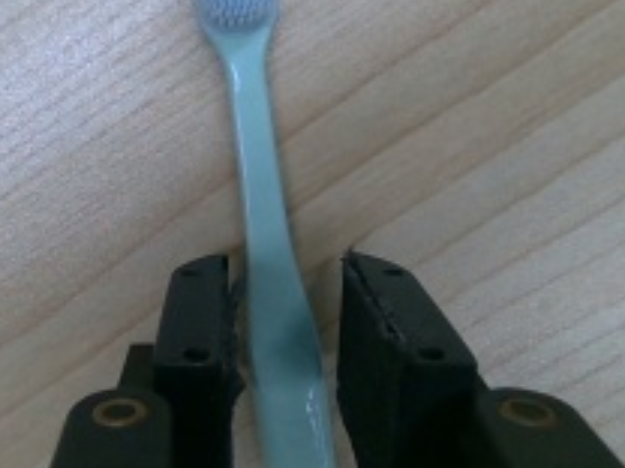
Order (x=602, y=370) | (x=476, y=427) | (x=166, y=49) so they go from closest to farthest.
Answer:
(x=476, y=427), (x=166, y=49), (x=602, y=370)

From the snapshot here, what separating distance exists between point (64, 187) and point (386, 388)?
0.063 meters

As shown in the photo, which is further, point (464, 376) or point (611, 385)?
point (611, 385)

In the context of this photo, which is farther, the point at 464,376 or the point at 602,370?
the point at 602,370

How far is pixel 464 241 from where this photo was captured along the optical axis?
0.116 m

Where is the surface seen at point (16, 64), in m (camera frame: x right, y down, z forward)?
(-0.047, -0.027, 0.100)

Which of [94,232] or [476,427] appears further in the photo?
[94,232]

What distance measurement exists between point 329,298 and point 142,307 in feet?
0.113

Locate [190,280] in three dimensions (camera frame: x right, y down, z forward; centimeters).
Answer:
(-1.7, 0.6, 8.6)

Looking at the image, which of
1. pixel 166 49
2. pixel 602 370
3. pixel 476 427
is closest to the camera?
pixel 476 427

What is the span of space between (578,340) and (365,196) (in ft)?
0.154

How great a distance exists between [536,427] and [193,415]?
0.037 metres

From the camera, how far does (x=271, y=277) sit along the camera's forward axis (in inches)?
3.70

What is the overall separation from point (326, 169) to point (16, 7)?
56 millimetres

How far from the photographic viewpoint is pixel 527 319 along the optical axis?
0.120m

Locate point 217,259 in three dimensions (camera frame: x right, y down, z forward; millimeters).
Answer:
(-15, 4, 98)

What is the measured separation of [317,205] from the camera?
11.1 centimetres

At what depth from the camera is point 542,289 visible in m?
0.119

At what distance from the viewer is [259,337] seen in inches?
3.67

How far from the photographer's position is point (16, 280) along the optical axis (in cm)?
10.7

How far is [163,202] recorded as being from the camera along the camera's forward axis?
4.24 inches

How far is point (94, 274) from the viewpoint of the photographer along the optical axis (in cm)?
10.8

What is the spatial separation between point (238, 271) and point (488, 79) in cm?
5.1
